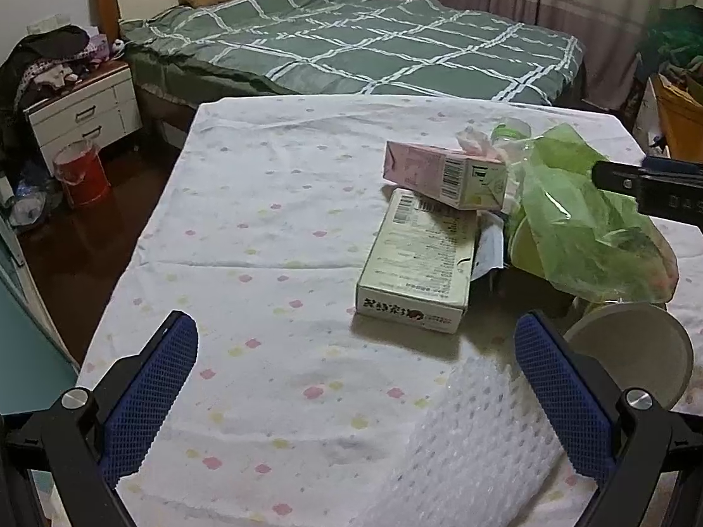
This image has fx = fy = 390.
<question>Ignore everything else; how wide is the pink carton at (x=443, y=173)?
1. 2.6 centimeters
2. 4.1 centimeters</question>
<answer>2.</answer>
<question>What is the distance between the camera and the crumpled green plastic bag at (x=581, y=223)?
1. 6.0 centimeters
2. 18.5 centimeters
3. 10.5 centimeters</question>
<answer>2.</answer>
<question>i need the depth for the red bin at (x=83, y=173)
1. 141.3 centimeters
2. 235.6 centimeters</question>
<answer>1.</answer>
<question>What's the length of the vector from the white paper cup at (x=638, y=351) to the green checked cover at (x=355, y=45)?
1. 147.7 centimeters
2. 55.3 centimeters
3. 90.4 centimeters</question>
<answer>1.</answer>
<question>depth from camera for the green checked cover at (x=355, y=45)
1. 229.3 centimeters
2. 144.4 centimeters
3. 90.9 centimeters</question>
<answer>2.</answer>
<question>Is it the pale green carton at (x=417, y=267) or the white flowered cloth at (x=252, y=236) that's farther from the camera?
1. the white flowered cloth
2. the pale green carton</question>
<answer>1.</answer>
